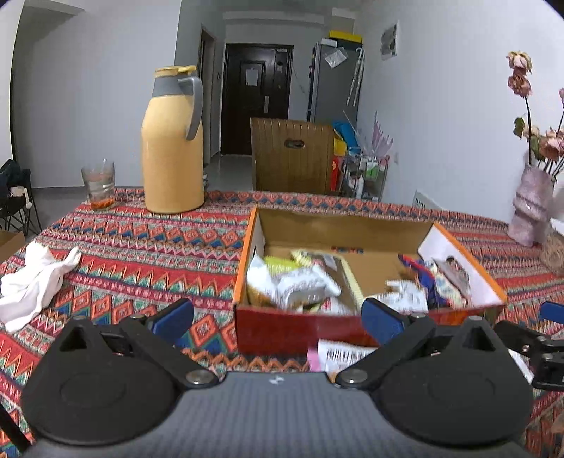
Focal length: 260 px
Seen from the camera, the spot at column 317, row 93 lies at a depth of nine feet.
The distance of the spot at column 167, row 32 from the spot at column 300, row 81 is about nine feet.
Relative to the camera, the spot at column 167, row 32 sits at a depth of six feet.
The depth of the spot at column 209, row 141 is thirteen feet.
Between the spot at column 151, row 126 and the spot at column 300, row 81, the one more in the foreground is the spot at column 151, row 126.
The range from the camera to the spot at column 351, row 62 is eight feet.
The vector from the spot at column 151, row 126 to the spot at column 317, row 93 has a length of nine feet.
